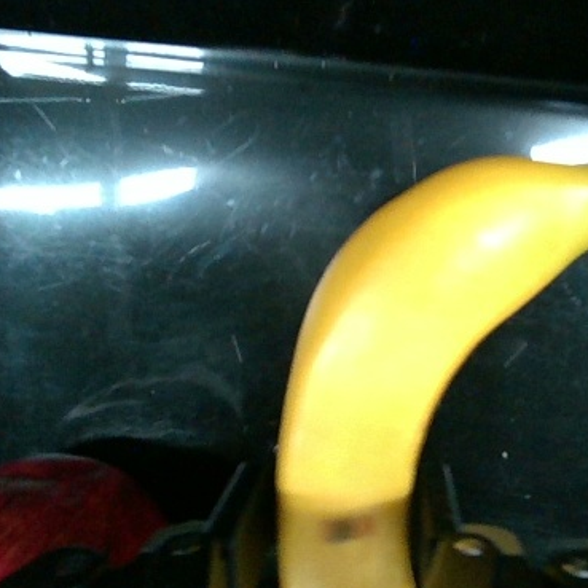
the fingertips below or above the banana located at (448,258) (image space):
below
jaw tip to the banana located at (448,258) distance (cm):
8
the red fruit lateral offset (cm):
7 to the left
